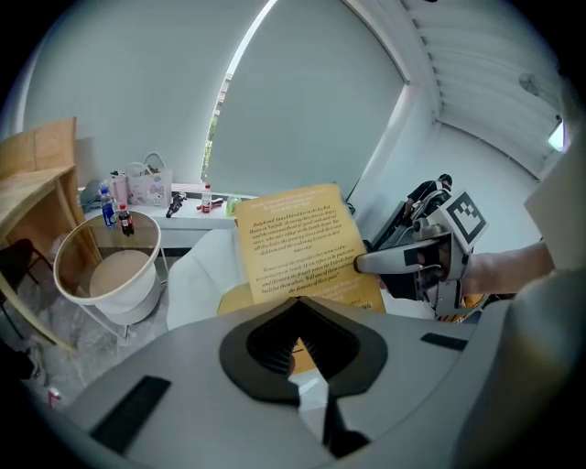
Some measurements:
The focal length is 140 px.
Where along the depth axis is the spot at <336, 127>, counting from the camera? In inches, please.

43.2in

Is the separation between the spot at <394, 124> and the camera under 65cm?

Nope

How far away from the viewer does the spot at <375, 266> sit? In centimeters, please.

15.1cm

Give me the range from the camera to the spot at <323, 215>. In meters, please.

0.187m

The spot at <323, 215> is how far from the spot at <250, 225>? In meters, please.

0.100m

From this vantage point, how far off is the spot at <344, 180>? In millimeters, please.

1639mm

